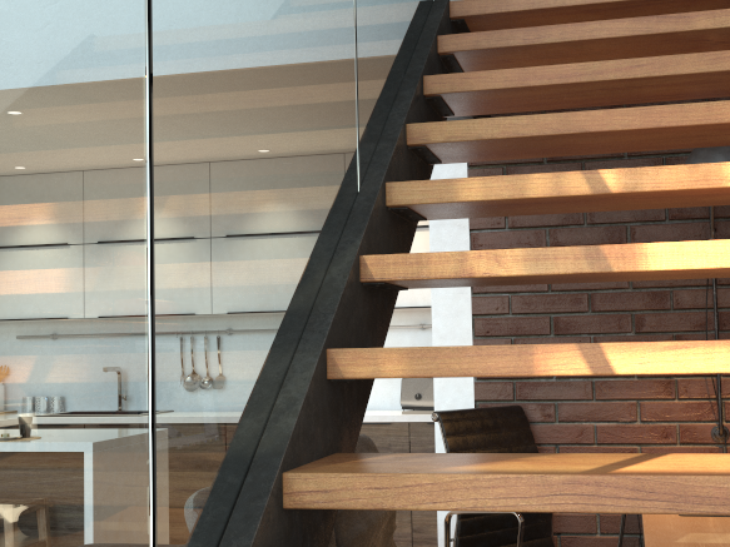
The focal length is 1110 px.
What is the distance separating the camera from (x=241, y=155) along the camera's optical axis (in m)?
1.58

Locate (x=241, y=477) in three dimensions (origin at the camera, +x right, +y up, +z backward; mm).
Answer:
(-171, -282, -1532)

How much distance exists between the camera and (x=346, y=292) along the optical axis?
6.48 feet

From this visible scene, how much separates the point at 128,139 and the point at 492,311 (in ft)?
10.5

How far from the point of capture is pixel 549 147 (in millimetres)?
2672

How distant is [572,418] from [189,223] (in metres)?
3.08

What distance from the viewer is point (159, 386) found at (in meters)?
1.28

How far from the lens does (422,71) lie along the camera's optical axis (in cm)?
285

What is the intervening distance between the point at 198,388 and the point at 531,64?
7.01 ft

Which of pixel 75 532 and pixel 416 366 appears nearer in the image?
pixel 75 532

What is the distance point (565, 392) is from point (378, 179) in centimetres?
215

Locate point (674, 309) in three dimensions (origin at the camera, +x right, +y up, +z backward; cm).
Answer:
(115, -14, -418)

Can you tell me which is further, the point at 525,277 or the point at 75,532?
the point at 525,277

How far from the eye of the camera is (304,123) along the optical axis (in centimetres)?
192

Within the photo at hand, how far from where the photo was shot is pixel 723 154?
3.47 m

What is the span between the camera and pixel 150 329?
50.0 inches

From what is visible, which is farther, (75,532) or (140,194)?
(140,194)

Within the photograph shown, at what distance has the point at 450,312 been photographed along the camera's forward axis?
436cm

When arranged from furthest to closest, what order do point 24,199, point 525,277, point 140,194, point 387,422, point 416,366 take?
point 387,422 → point 525,277 → point 416,366 → point 140,194 → point 24,199

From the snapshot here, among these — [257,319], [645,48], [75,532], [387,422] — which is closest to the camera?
[75,532]

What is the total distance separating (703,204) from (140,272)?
1574 mm

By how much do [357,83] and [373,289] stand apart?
45 cm

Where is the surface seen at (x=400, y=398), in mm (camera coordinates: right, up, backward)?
(214, -767, -6817)
